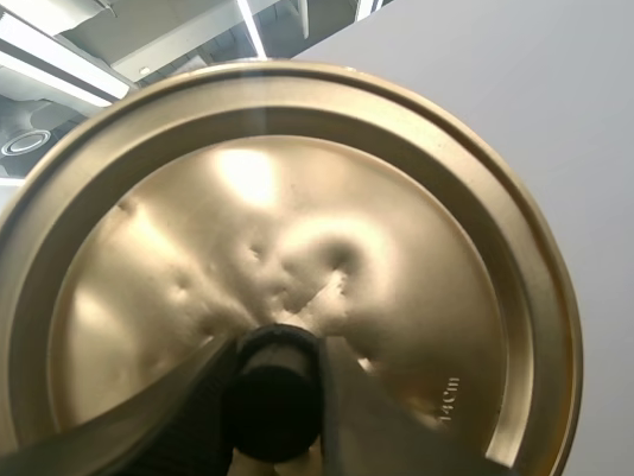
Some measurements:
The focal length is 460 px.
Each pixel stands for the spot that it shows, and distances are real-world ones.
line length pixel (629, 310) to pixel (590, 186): 4 inches.
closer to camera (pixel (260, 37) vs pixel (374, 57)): Pixel (374, 57).
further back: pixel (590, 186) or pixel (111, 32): Pixel (111, 32).
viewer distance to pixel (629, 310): 13 inches.
